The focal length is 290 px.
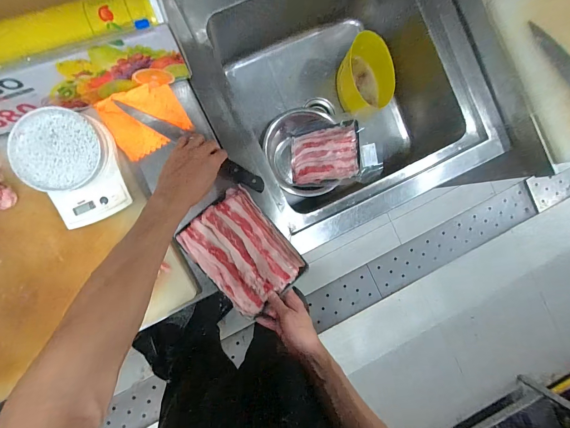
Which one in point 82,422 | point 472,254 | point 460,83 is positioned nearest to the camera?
point 82,422

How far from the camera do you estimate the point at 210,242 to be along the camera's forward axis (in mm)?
533

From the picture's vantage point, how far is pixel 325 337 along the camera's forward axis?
1.43 metres

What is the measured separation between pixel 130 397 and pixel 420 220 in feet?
5.30

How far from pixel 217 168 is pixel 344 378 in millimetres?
401

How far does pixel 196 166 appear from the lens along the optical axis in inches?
17.74

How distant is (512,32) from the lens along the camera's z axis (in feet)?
2.12

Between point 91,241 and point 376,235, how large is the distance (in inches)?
47.58

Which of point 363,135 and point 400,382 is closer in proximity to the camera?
point 363,135

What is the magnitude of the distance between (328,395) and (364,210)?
37.7 cm

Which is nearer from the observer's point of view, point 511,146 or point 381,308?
point 511,146

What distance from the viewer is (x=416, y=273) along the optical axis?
4.819ft

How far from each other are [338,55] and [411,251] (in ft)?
3.30

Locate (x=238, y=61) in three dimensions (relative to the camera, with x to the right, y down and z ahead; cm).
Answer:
(-14.1, -46.5, 87.1)

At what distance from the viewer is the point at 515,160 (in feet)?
2.30

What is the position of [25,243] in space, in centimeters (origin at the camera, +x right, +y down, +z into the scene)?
(-45.2, 5.1, 49.8)

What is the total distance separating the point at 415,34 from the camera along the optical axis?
2.457 feet

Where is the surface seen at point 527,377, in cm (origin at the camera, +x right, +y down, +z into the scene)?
(122.1, 82.1, 143.8)

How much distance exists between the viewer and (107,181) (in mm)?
502

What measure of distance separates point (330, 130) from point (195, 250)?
522 mm

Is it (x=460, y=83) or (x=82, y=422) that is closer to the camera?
(x=82, y=422)

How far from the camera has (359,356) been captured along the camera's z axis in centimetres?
138.1

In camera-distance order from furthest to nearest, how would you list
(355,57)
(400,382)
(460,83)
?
(400,382)
(355,57)
(460,83)
